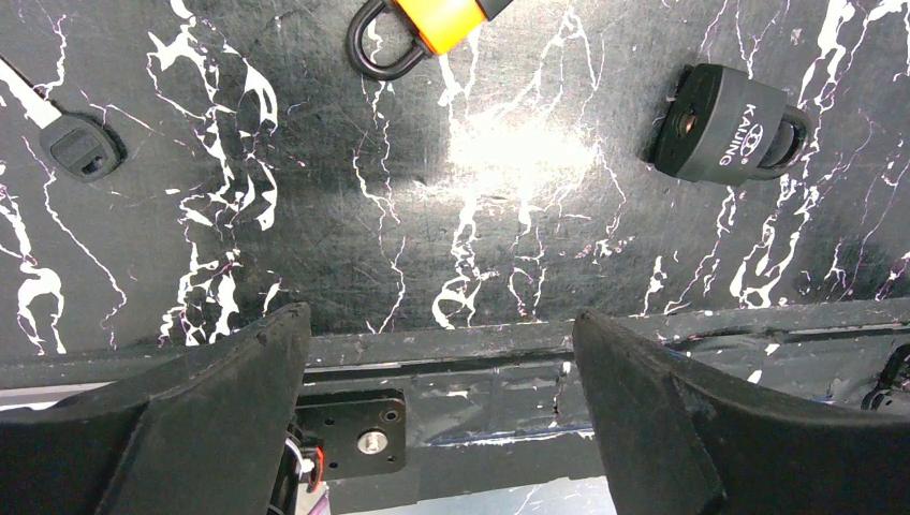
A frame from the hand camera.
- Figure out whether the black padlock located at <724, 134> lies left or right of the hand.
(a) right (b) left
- (a) right
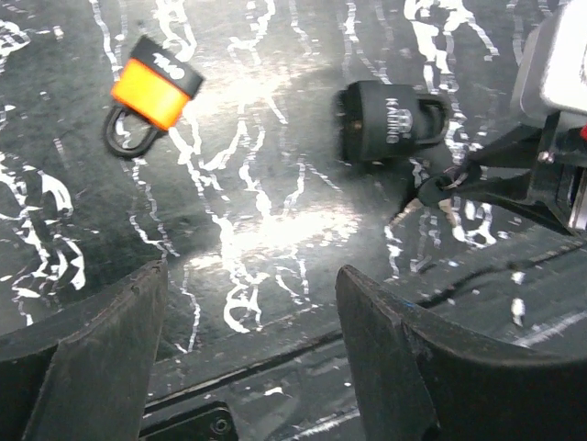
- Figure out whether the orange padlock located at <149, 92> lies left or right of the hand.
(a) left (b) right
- (a) left
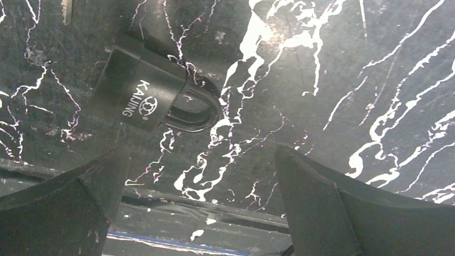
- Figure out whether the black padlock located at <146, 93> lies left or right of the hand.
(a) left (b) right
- (a) left
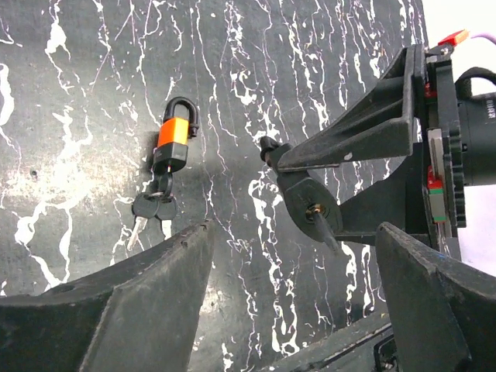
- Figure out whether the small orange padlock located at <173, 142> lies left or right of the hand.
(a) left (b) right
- (a) left
